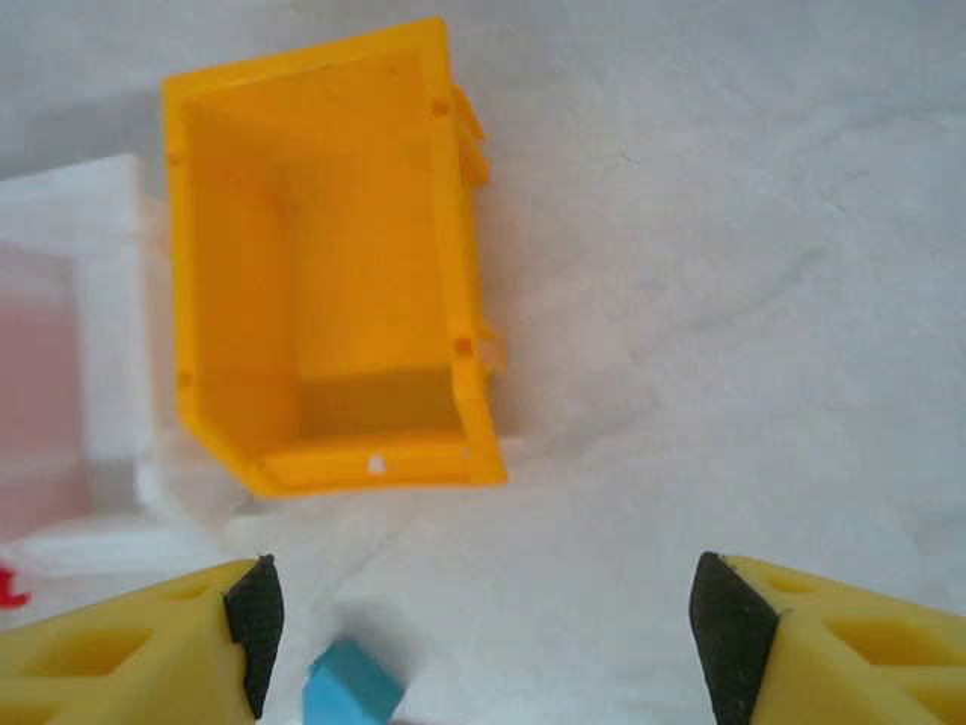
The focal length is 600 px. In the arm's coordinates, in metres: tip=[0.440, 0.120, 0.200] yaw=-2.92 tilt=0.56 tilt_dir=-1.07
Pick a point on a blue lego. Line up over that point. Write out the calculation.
Blue lego: at (350, 687)
Where the gripper would land: (552, 469)
Gap right in the image ≈ -0.090 m
Gap up in the image ≈ -0.096 m
Image right, in the arm's axes = (cos(yaw), sin(yaw)) = (cos(-2.92), sin(-2.92)) = (-0.976, -0.220)
Image up, in the arm's axes = (-sin(yaw), cos(yaw)) = (0.220, -0.976)
Move = gap right * image right + gap up * image up = -0.090 * (-0.976, -0.220) + (-0.096) * (0.220, -0.976) = (0.067, 0.113) m
New position = tip + move = (0.440, 0.120) + (0.067, 0.113) = (0.507, 0.233) m
Distance to move = sqrt(0.067^2 + 0.113^2) = 0.131 m
Lined up to begin with (within 0.02 m)? 0.131 >= 0.02, so no
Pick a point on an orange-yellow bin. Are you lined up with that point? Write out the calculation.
Orange-yellow bin: at (325, 287)
Where the gripper would land: (552, 469)
Gap right in the image ≈ -0.112 m
Gap up in the image ≈ 0.090 m
Image right, in the arm's axes = (cos(yaw), sin(yaw)) = (cos(-2.92), sin(-2.92)) = (-0.976, -0.220)
Image up, in the arm's axes = (-sin(yaw), cos(yaw)) = (0.220, -0.976)
Move = gap right * image right + gap up * image up = -0.112 * (-0.976, -0.220) + 0.090 * (0.220, -0.976) = (0.129, -0.063) m
New position = tip + move = (0.440, 0.120) + (0.129, -0.063) = (0.569, 0.057) m
Distance to move = sqrt(0.129^2 + (-0.063)^2) = 0.144 m
Lined up (within 0.02 m)? 0.144 >= 0.02, so no
